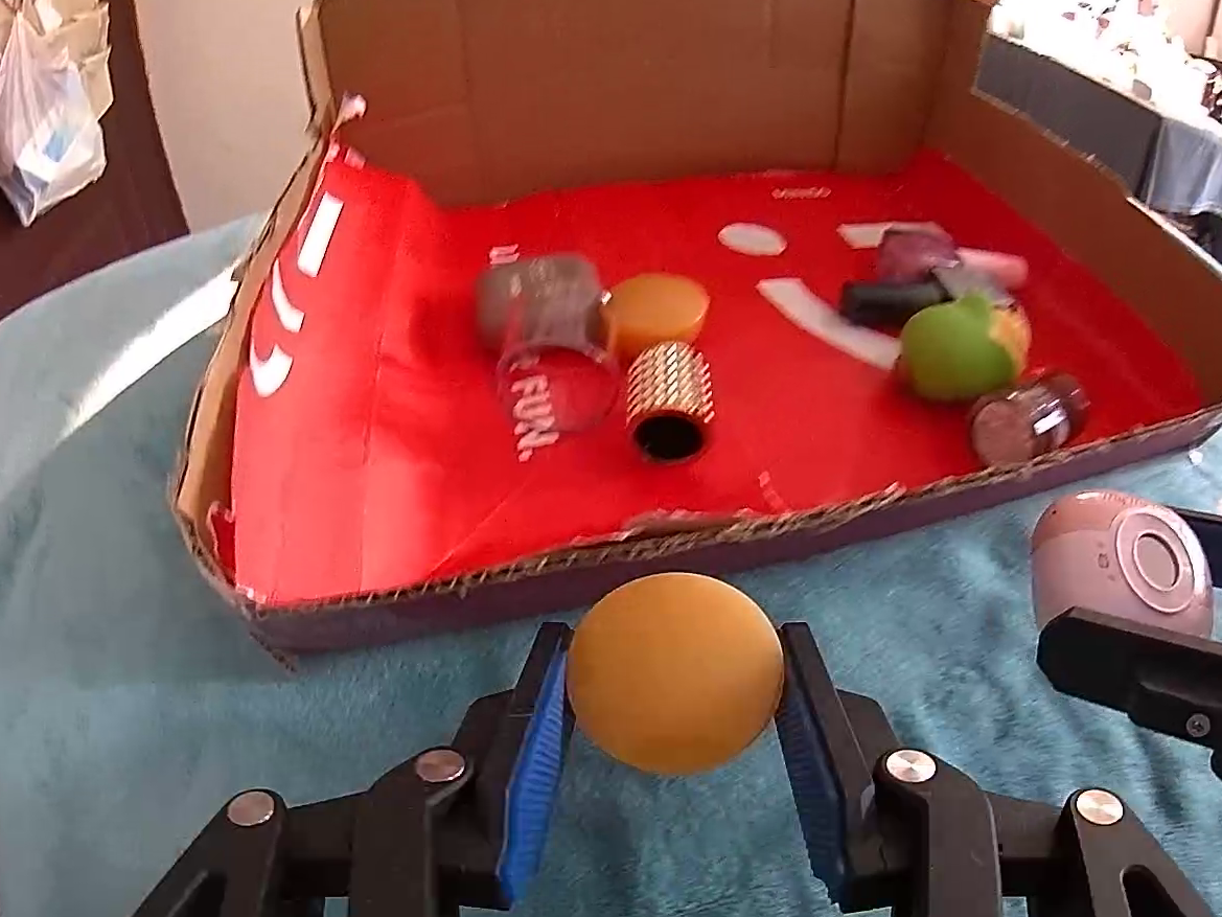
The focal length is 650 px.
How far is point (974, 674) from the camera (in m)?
0.16
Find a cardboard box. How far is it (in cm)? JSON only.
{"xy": [505, 82], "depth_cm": 27.5}
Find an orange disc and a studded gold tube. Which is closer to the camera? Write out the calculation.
Orange disc: pixel (673, 667), depth: about 10.4 cm
Studded gold tube: pixel (667, 384), depth: about 18.8 cm
Comparison: 10.4 < 18.8
Closer: orange disc
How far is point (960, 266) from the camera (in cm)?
26.2
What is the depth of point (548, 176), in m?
0.32
